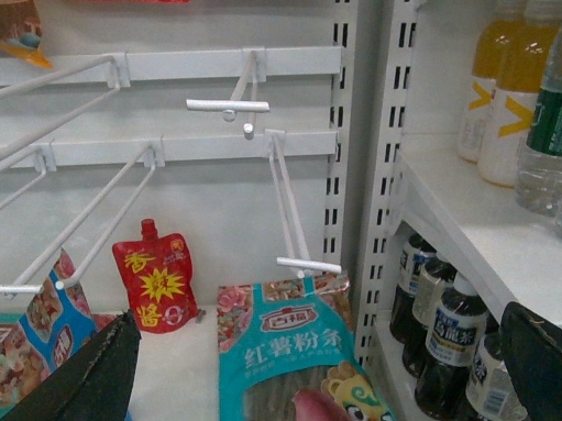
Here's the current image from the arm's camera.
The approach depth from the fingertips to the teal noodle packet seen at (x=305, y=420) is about 8.5in.
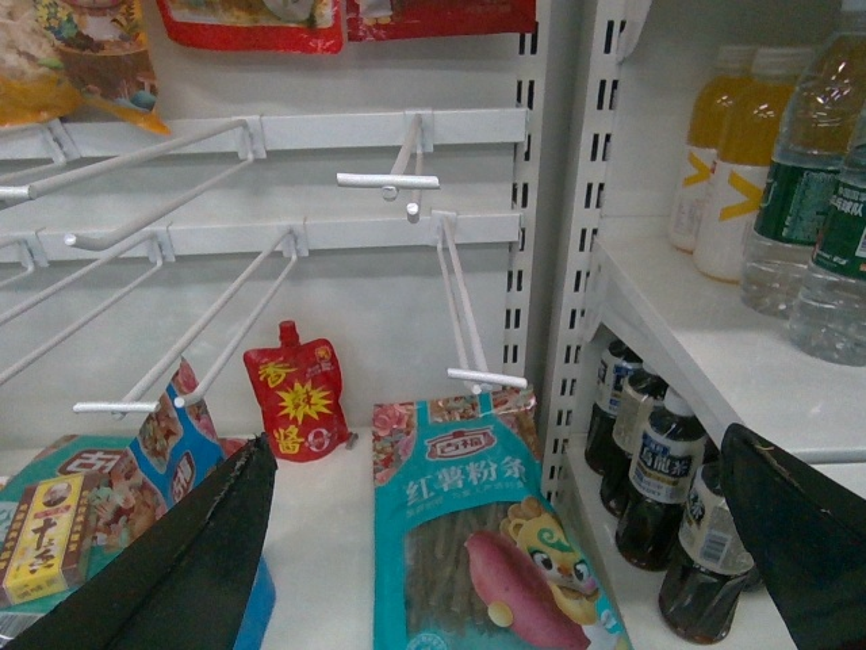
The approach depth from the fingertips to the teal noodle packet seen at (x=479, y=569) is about 8.5in.
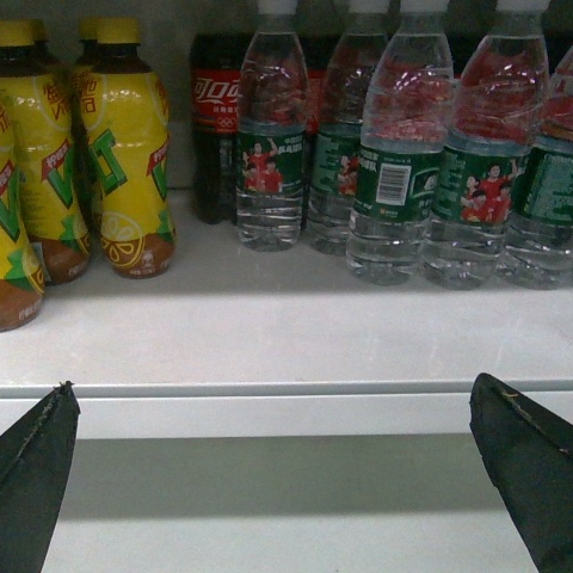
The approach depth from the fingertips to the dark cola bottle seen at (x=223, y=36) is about 17.1in.
